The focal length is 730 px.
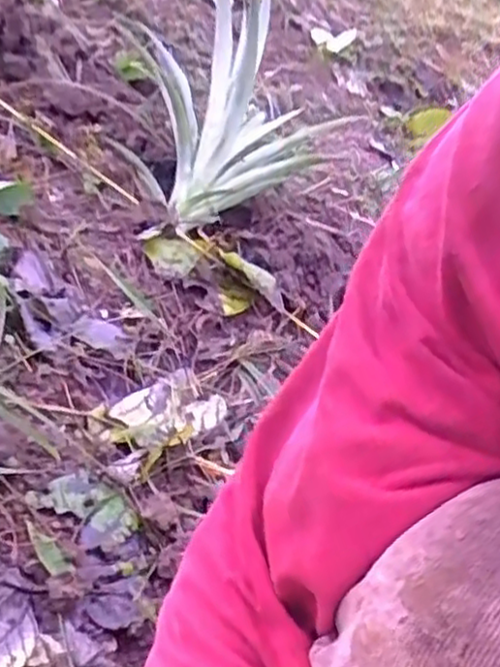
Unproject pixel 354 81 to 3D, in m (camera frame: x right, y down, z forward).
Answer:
(0.264, -0.636, 1.893)

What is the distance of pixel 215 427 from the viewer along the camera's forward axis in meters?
0.717

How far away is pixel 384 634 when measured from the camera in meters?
0.221

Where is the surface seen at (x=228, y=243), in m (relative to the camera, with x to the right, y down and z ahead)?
(-0.029, -0.117, 0.964)

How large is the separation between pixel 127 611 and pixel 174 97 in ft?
2.973

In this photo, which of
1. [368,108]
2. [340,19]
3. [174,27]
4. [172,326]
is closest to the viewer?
[172,326]

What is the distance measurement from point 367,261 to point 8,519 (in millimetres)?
397

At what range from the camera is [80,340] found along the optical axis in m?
0.733

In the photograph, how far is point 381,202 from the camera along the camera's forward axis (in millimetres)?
1392

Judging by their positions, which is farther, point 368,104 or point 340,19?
point 340,19

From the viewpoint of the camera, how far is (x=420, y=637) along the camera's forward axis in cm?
21.2

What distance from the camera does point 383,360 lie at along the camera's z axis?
0.905ft

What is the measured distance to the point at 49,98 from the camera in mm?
1074

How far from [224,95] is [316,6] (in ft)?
3.839

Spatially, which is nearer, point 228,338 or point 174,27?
point 228,338

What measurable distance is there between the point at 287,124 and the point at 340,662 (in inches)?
42.28

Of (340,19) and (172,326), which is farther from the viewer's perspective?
(340,19)

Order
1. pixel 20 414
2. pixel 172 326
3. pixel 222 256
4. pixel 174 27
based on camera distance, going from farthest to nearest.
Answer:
pixel 174 27
pixel 222 256
pixel 172 326
pixel 20 414

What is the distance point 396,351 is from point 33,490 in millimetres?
423

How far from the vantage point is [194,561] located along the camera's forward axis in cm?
34.4

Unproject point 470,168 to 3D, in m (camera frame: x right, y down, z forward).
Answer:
(0.076, -0.057, 0.254)

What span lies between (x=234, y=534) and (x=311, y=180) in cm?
102.5

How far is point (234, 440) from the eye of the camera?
28.61 inches
